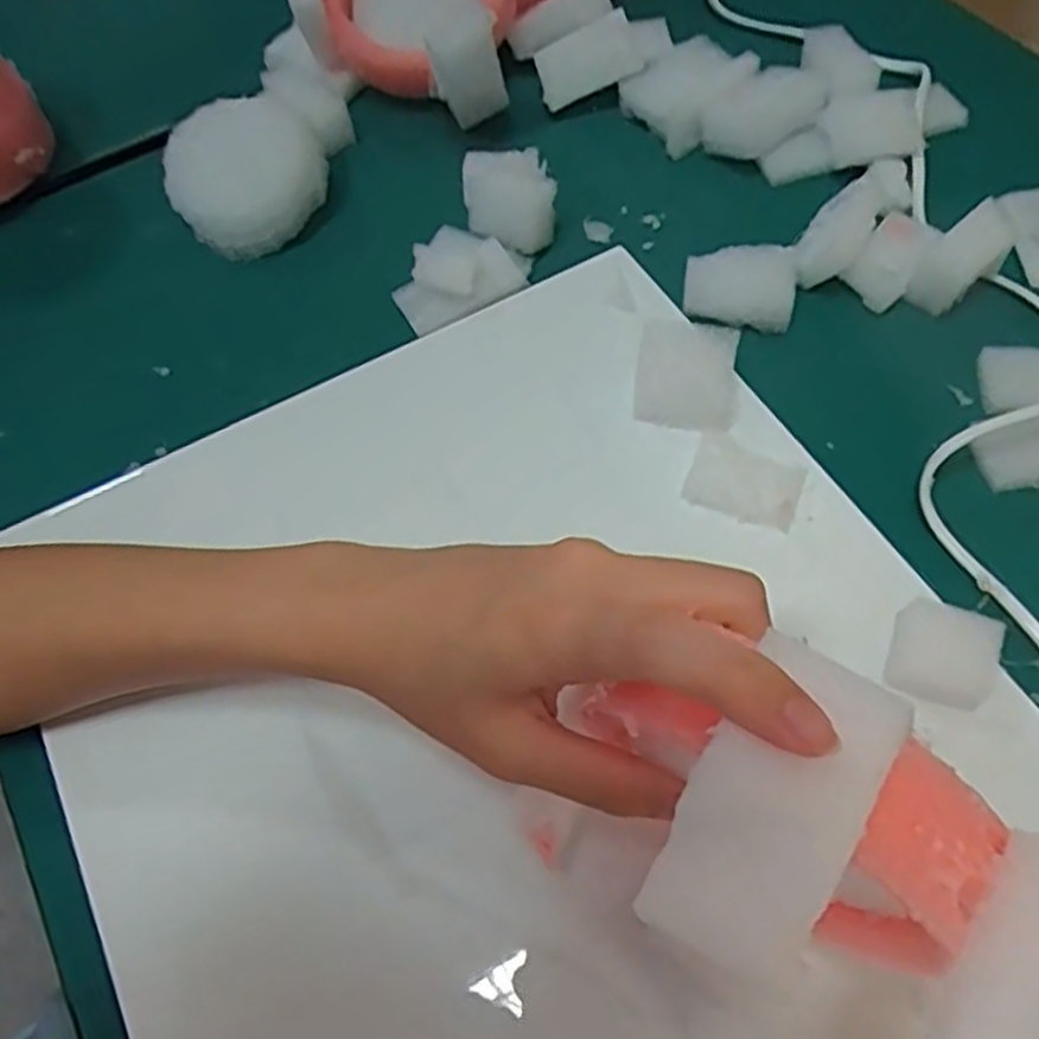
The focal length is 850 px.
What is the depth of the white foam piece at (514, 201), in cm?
40.6
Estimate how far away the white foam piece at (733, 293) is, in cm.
37.1
